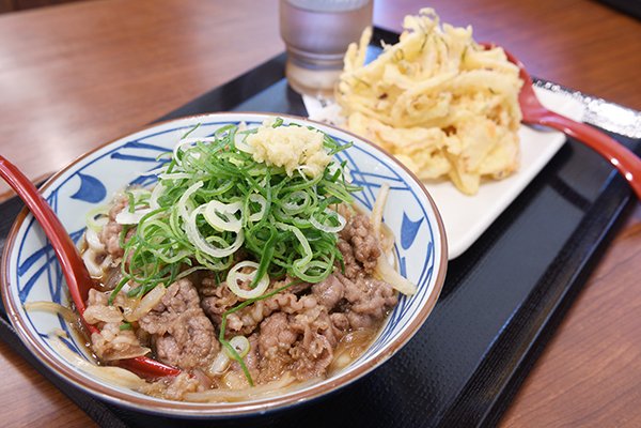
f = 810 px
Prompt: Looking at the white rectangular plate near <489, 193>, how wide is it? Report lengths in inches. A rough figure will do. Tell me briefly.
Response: About 5 in, judging by the image.

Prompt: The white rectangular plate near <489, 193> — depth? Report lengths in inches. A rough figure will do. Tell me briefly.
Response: Roughly 19 in from the viewpoint.

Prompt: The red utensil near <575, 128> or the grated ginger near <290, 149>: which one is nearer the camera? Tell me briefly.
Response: Should be the grated ginger.

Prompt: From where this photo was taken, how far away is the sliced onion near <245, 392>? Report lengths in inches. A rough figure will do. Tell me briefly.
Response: 13 in.

